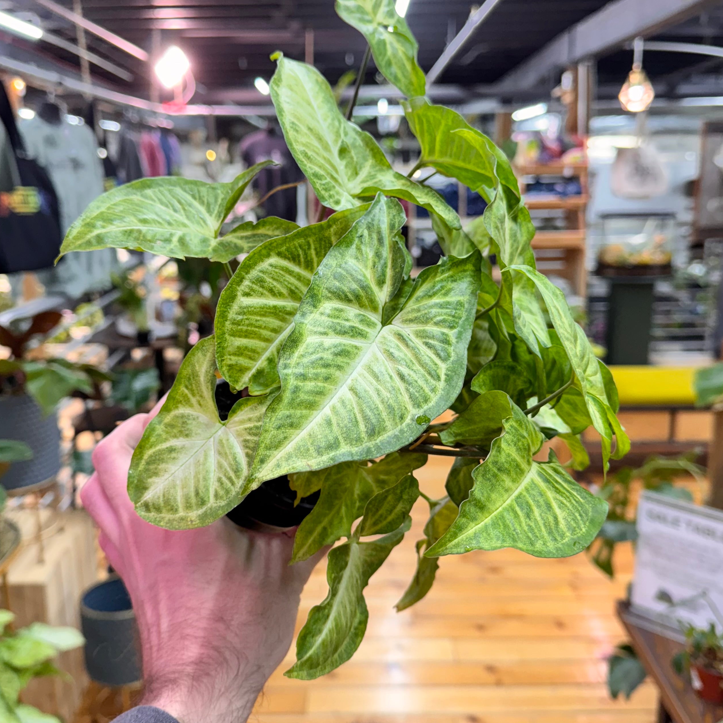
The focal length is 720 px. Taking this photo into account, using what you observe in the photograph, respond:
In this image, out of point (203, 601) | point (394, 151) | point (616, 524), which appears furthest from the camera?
point (394, 151)

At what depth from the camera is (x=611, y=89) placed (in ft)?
31.3

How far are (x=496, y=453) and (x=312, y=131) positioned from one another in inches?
11.6

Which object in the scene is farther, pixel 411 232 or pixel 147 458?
pixel 411 232

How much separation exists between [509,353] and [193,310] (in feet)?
9.60

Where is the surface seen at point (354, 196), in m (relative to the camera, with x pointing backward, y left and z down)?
(-0.58, 0.01, -0.13)

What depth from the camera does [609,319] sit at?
6.76 m

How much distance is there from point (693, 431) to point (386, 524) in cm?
448

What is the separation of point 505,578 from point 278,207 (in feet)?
9.61

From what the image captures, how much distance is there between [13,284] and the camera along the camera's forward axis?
4.43m

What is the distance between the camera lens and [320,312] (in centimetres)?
43

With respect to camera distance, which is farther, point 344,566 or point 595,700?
point 595,700

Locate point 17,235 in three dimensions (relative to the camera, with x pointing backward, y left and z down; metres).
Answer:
(-2.52, 1.22, -0.45)

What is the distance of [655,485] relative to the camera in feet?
6.46

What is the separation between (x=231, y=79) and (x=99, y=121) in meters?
6.02

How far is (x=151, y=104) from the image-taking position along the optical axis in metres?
4.68

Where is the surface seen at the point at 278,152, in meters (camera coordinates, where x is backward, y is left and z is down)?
(-5.61, 0.65, -1.64)

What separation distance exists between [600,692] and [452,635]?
0.58 m

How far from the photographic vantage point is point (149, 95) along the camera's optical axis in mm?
9491

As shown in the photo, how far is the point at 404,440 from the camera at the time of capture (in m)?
0.40

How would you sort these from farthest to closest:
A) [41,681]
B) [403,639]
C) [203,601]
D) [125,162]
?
[125,162], [403,639], [41,681], [203,601]

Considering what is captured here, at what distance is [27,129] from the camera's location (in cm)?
287

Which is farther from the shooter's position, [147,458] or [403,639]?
[403,639]
